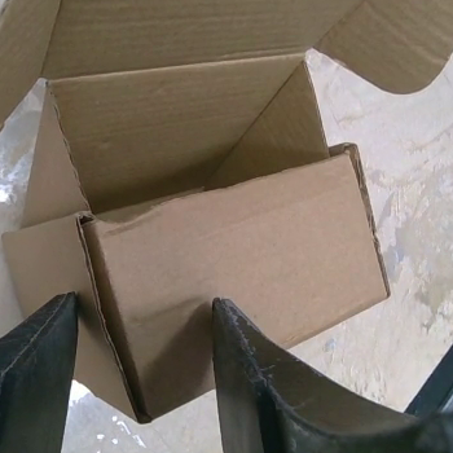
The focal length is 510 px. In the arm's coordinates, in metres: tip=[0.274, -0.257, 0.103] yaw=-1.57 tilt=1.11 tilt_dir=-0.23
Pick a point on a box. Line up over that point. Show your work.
Box: at (132, 60)
Going straight down, the gripper lands at: (143, 308)
Error right in the picture ≈ -0.011 m
Error up in the picture ≈ 0.070 m
Picture right, in the arm's axes = (cos(yaw), sin(yaw)) = (cos(-1.57), sin(-1.57)) = (0.001, -1.000)
Picture up, in the arm's axes = (-sin(yaw), cos(yaw)) = (1.000, 0.001)
Move = error right × picture right + error up × picture up = -0.011 × (0.001, -1.000) + 0.070 × (1.000, 0.001) = (0.070, 0.011) m
Goal = tip + move = (0.274, -0.257) + (0.070, 0.011) = (0.344, -0.246) m
Distance to move = √(0.070² + 0.011²) = 0.071 m
Already lined up (within 0.02 m)? 0.071 ≥ 0.02, so no
